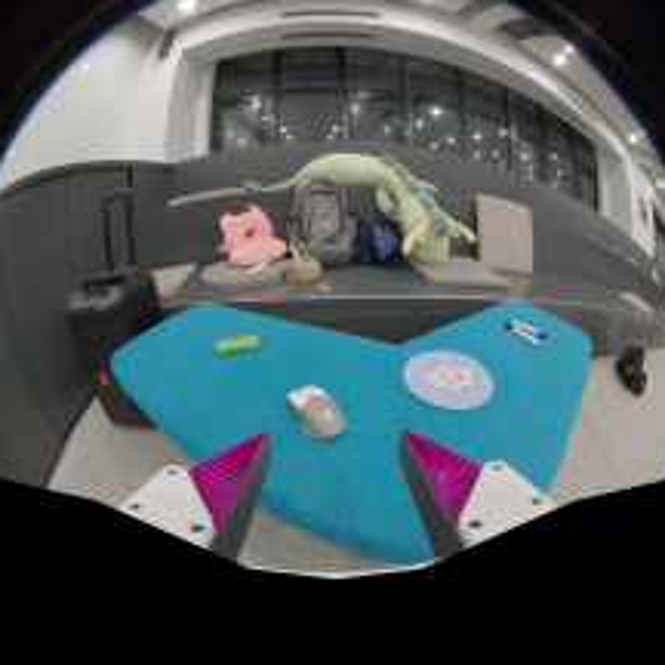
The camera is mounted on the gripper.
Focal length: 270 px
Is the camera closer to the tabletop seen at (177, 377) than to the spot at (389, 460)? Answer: nope
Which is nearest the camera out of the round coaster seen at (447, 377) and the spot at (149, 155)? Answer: the round coaster seen at (447, 377)
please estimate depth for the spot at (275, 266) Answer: 117.6 cm
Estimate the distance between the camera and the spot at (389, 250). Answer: 122.4 cm
